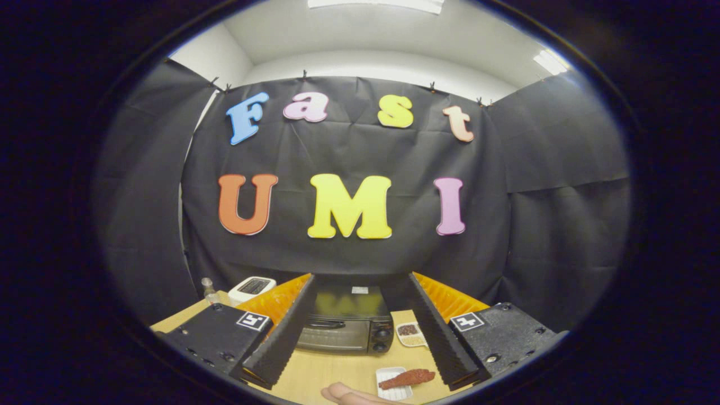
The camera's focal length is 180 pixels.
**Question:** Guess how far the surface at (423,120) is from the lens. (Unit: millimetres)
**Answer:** ~814 mm

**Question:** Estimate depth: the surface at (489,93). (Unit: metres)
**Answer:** ~0.835 m

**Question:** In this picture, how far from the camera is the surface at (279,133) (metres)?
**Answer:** ~0.715 m

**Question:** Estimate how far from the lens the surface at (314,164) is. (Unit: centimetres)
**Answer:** ~73.2 cm

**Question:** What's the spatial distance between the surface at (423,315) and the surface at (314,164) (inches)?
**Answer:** ~29.3 in

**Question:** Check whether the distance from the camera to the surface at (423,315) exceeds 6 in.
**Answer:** No

